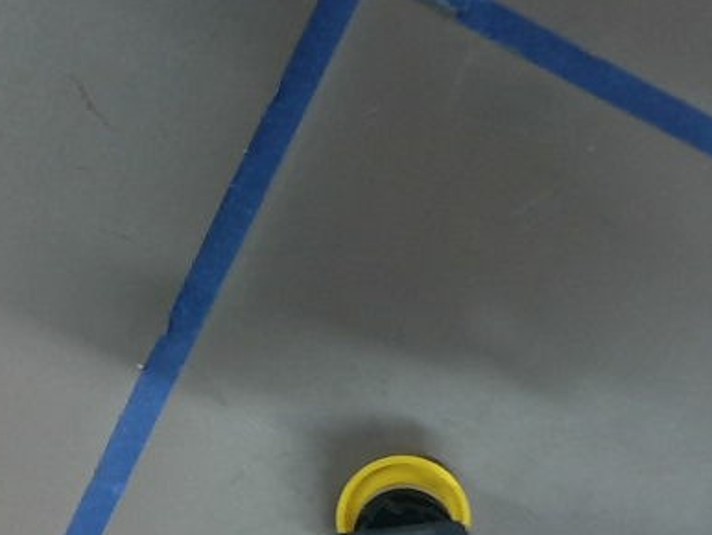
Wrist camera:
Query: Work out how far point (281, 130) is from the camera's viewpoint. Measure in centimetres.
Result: It's 23.9 centimetres away.
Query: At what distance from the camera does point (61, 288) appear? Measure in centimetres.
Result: I'd say 24.5 centimetres.
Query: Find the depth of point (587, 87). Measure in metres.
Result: Somewhere near 0.236 metres.
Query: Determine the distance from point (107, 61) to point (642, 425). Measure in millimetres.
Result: roughly 183 millimetres
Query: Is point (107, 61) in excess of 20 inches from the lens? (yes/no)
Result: No.
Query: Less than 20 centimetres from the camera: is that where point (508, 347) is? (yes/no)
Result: No.
